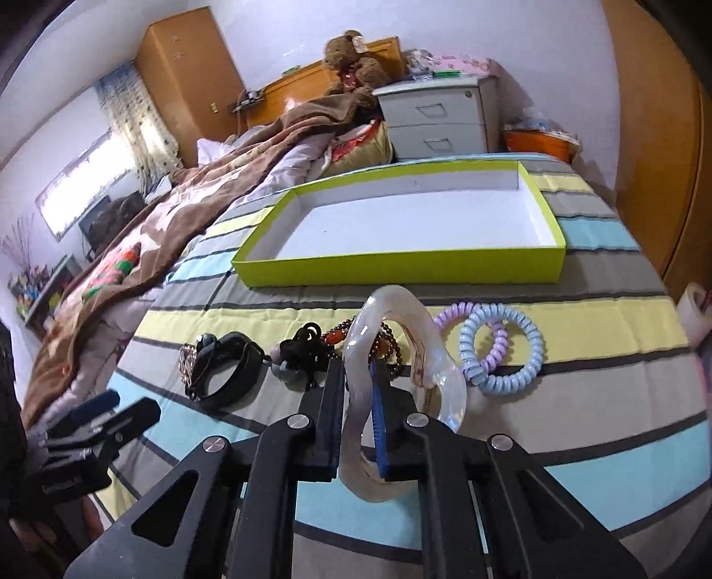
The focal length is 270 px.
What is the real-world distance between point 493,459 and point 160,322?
36.2 cm

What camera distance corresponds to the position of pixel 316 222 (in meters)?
0.307

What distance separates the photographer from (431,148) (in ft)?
2.956

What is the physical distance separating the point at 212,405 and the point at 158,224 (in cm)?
109.1

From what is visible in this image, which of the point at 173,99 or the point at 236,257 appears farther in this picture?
the point at 173,99

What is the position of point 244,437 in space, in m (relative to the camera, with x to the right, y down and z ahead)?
(-0.072, 0.090, 0.153)

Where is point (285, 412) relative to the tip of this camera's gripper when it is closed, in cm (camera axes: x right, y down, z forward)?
(-4.4, 3.5, 3.1)

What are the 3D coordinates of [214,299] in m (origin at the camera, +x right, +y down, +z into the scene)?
(-0.152, 0.000, 0.273)

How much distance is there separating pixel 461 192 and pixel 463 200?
0.71 inches

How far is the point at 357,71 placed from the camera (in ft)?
2.849

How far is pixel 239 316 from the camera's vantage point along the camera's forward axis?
0.778 ft

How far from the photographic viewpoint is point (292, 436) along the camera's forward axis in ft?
0.228

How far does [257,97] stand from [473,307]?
2.195 m

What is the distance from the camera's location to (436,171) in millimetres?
267

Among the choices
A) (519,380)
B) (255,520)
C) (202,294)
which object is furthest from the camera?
(202,294)

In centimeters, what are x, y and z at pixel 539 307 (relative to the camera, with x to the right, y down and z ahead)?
(12.2, 0.6, 15.1)

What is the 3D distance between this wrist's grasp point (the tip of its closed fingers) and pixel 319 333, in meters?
0.050

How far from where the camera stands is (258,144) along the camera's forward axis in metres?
1.099

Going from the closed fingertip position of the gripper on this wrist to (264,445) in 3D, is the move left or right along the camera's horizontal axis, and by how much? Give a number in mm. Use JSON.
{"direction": "left", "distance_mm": 26}

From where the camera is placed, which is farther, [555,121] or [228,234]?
[555,121]

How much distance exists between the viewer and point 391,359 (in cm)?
16.3

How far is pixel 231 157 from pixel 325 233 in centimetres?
129.5

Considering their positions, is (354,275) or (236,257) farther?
(236,257)

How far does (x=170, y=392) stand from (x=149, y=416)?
90mm

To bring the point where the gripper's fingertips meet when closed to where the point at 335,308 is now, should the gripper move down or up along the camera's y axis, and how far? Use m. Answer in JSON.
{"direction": "up", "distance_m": 0.030}

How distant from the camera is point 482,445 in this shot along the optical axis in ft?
0.222

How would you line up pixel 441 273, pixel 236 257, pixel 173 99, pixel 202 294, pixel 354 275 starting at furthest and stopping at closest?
pixel 173 99, pixel 202 294, pixel 236 257, pixel 354 275, pixel 441 273
